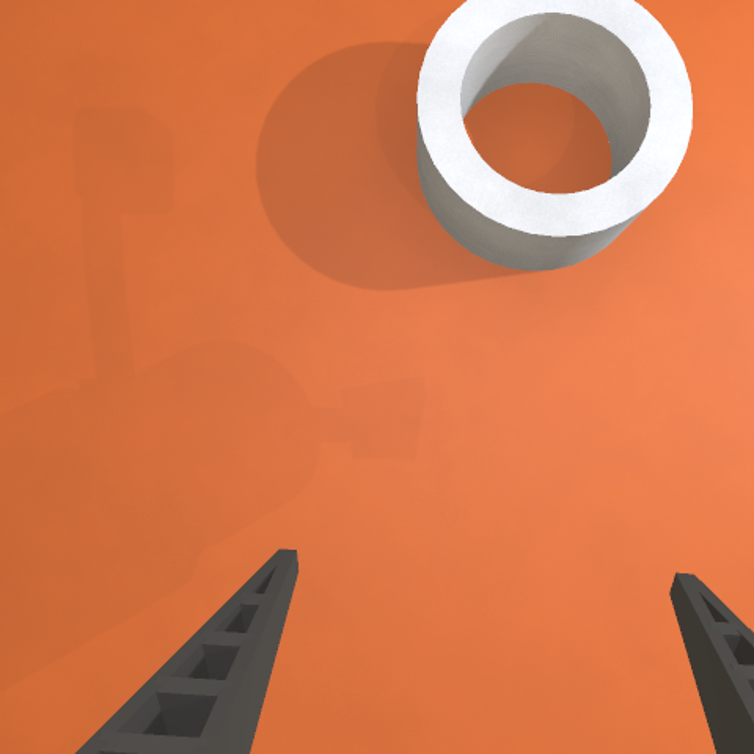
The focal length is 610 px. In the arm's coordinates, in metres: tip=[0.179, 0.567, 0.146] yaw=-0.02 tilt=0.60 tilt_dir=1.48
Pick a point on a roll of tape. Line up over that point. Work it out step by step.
Roll of tape: pixel (580, 63)
Spot straight below the gripper: (448, 505)
Offset right in the image ≈ 0.047 m
Offset up in the image ≈ 0.199 m
Image right, in the arm's axes = (cos(yaw), sin(yaw)) = (cos(-0.02), sin(-0.02)) = (1.000, -0.020)
Image up, in the arm's axes = (-sin(yaw), cos(yaw)) = (0.020, 1.000)
Move = offset right × image right + offset up × image up = 0.047 × (1.000, -0.020) + 0.199 × (0.020, 1.000) = (0.051, 0.198) m
Target = tip + move = (0.179, 0.567) + (0.051, 0.198) = (0.230, 0.765) m
Distance to move = √(0.051² + 0.198²) = 0.204 m
Already lined up (within 0.02 m)? 0.204 ≥ 0.02, so no
